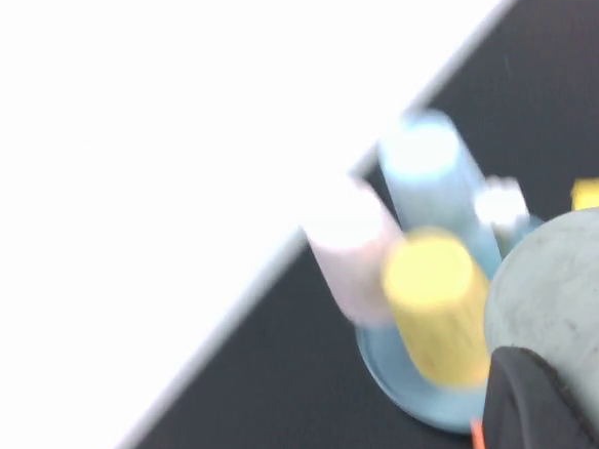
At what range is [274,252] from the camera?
0.630 meters

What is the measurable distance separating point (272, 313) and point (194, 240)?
121 mm

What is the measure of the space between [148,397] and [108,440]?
0.050 m

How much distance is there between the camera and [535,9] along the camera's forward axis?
73.1cm

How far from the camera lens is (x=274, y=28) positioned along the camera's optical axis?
540mm

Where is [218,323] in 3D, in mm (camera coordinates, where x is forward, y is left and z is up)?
(613, 79, -98)

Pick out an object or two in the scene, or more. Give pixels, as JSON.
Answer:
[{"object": "cup", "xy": [571, 293]}]

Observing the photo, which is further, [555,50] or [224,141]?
[555,50]

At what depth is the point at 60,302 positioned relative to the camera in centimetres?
49.7

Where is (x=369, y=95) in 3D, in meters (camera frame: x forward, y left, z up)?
(0.643, -0.072, 0.132)

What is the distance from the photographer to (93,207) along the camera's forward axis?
0.489m

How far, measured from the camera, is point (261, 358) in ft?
1.956

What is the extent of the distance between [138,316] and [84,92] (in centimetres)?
19.9

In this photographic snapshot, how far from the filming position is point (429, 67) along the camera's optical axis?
2.261 ft

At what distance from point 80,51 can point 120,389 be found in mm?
293

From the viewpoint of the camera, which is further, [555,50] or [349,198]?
[555,50]

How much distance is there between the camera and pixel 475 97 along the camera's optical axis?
68.7cm

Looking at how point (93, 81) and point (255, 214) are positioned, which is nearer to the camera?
point (93, 81)
